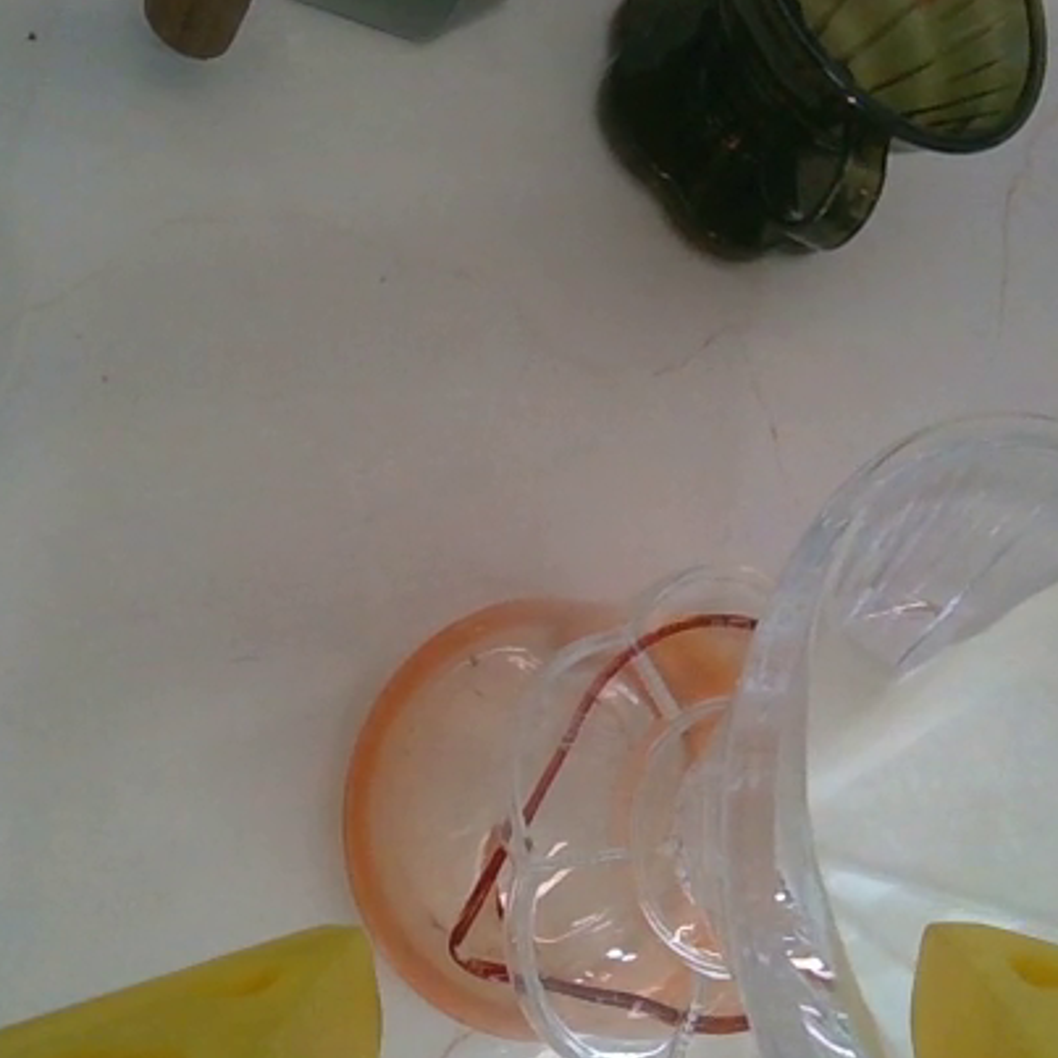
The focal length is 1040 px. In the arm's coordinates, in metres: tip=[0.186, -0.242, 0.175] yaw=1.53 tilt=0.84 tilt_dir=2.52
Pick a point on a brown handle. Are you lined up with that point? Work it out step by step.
Brown handle: at (198, 1)
Spot straight below the gripper: (270, 890)
Offset right in the image ~ -0.036 m
Offset up in the image ~ 0.187 m
Image right, in the arm's axes = (cos(yaw), sin(yaw)) = (cos(1.53), sin(1.53)) = (0.041, 0.999)
Image up, in the arm's axes = (-sin(yaw), cos(yaw)) = (-0.999, 0.041)
Move = offset right * image right + offset up * image up = -0.036 * (0.041, 0.999) + 0.187 * (-0.999, 0.041) = (-0.188, -0.028) m
Goal = tip + move = (0.186, -0.242) + (-0.188, -0.028) = (-0.002, -0.270) m
Distance to move = sqrt((-0.188)**2 + (-0.028)**2) = 0.190 m
Lined up (within 0.02 m)? 0.190 >= 0.02, so no
